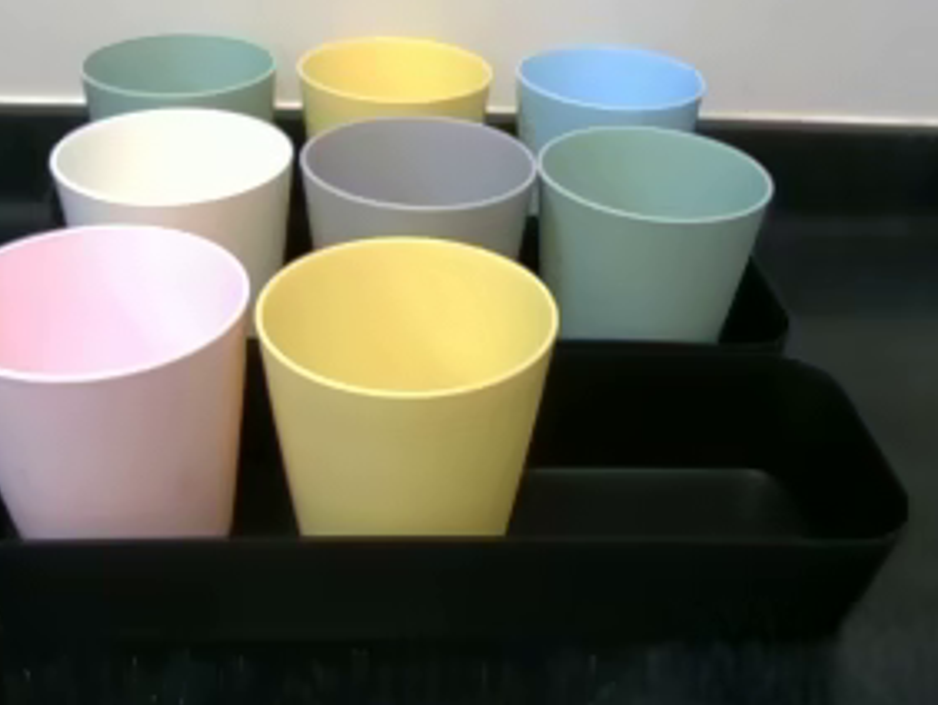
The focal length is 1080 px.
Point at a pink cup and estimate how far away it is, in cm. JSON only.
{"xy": [88, 320], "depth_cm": 29.8}
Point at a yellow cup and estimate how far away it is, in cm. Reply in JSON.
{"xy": [404, 320], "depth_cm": 30.1}
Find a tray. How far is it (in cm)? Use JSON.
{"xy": [743, 460], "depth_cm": 35.4}
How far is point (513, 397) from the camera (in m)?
0.256
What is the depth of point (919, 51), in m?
0.492
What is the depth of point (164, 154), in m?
0.363
